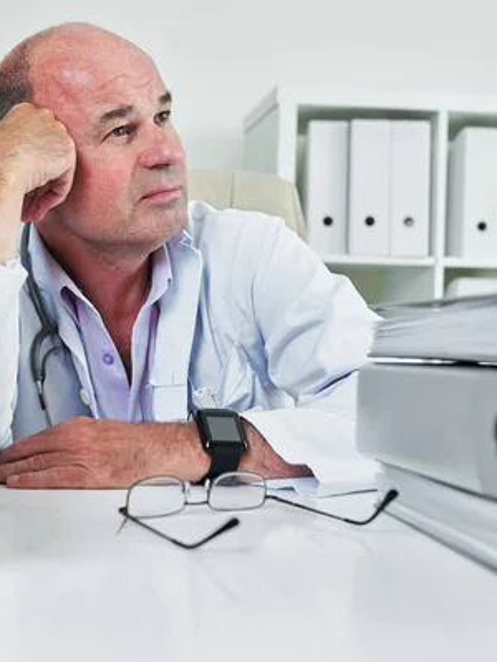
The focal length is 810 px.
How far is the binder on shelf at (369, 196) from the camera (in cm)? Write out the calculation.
Edge pixels: (370, 119), (368, 256)
Real size ≈ 37.3 cm
Size in pixels = √((370 − 368)² + (256 − 119)²) = 137 px
Distance from the camera = focal length × real size ÷ size in pixels = 810 × 37.3 ÷ 137 = 220.5 cm
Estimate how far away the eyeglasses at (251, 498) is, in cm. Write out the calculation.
Edge pixels: (118, 512), (398, 494)
Real size ≈ 24.9 cm
Size in pixels = √((398 − 118)² + (512 − 494)²) = 281 px
Distance from the camera = focal length × real size ÷ size in pixels = 810 × 24.9 ÷ 281 = 71.8 cm
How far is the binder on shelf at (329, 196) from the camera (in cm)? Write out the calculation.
Edge pixels: (327, 120), (324, 256)
Real size ≈ 37.4 cm
Size in pixels = √((327 − 324)² + (256 − 120)²) = 136 px
Distance from the camera = focal length × real size ÷ size in pixels = 810 × 37.4 ÷ 136 = 222.8 cm
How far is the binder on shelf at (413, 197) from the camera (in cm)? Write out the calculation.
Edge pixels: (411, 120), (411, 257)
Real size ≈ 37.4 cm
Size in pixels = 257 − 120 = 137 px
Distance from the camera = focal length × real size ÷ size in pixels = 810 × 37.4 ÷ 137 = 221.1 cm
